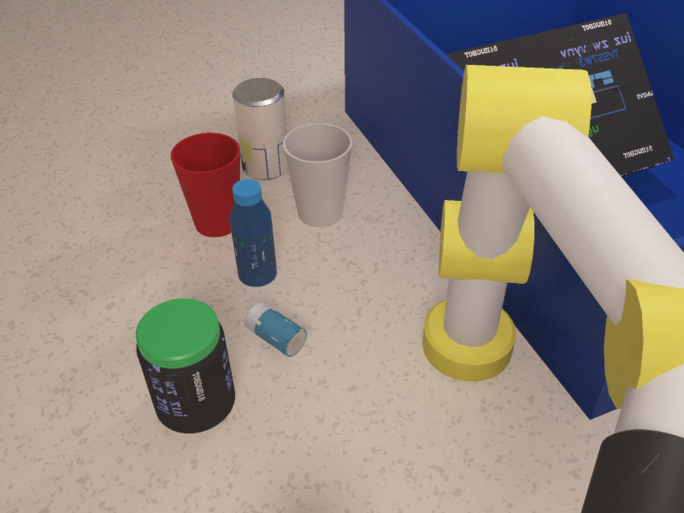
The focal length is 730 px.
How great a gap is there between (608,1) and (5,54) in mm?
987

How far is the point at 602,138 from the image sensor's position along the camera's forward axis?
0.912 m

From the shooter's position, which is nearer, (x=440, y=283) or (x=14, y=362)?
(x=14, y=362)

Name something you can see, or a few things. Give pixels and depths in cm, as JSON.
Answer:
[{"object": "cup", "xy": [318, 178], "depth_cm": 84.9}, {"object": "battery", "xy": [275, 328], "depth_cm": 75.3}, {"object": "can", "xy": [261, 127], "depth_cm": 92.4}, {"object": "jar", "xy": [185, 365], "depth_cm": 62.9}]

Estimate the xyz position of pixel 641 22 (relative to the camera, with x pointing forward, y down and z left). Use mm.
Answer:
(1027, -329, -422)

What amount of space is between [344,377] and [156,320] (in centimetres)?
20.5

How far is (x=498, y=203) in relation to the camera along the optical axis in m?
0.546

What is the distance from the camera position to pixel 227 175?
0.839 m

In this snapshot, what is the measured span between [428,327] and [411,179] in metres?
0.262

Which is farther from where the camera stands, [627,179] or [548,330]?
[627,179]

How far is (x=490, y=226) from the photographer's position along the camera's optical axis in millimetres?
580

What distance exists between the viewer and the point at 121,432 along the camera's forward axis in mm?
701

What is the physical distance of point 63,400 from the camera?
729 millimetres

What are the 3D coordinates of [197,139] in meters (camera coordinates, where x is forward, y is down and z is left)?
(0.878, -0.141, 0.174)

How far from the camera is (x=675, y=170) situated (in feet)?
3.237

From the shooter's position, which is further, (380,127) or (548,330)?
(380,127)

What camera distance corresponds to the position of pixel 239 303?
0.821m

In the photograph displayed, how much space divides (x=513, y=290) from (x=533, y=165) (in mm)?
342
